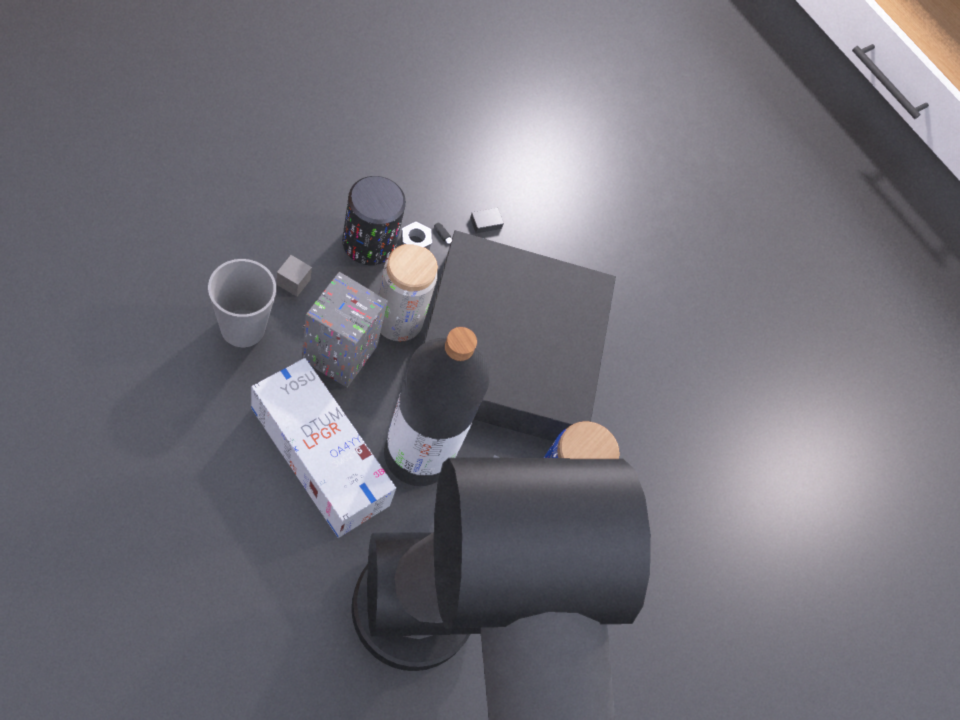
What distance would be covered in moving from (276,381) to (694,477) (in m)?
0.554

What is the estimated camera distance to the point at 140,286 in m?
1.362

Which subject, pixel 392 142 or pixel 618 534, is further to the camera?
pixel 392 142

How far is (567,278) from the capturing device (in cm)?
141.7

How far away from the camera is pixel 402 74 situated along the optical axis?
5.244 feet

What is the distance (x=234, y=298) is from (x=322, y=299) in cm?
14.9

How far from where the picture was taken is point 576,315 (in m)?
1.394

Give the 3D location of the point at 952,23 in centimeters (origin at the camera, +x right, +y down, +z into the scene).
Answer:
(76.0, -54.1, 170.7)

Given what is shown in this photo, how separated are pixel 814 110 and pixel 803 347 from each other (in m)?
0.450

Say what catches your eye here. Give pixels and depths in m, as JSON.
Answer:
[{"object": "block", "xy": [486, 220], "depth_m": 1.492}, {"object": "bottle", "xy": [436, 406], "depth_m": 1.107}]

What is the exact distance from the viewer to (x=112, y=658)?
1159 millimetres

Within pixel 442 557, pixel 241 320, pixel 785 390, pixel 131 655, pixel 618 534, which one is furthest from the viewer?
pixel 785 390

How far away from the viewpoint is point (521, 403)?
1.322 meters

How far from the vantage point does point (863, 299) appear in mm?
1577

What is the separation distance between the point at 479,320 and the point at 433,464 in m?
0.214

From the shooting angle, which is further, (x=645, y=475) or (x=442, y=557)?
(x=645, y=475)

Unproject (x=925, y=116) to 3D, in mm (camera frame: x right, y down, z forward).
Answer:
(654, -357, 1558)

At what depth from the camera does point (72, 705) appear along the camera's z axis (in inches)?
44.53
